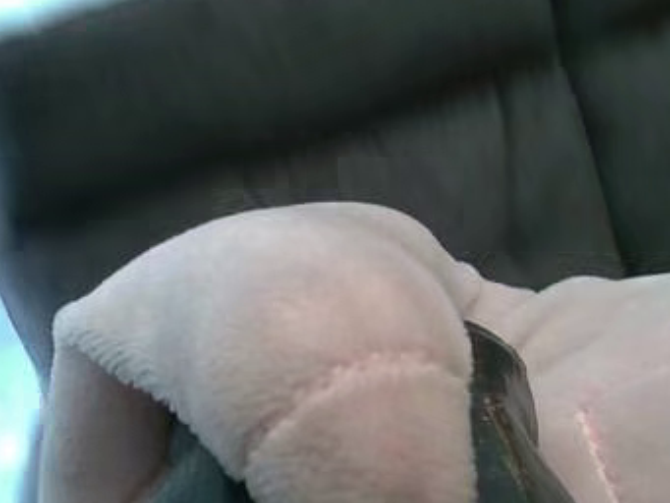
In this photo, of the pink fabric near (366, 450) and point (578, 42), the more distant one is point (578, 42).
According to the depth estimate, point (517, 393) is 2.8 inches from the camera.
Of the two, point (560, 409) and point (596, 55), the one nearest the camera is point (560, 409).
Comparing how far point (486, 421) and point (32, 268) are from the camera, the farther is point (32, 268).
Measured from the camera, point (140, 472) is 3.5 inches away.
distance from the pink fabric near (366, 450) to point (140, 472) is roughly 1.7 inches
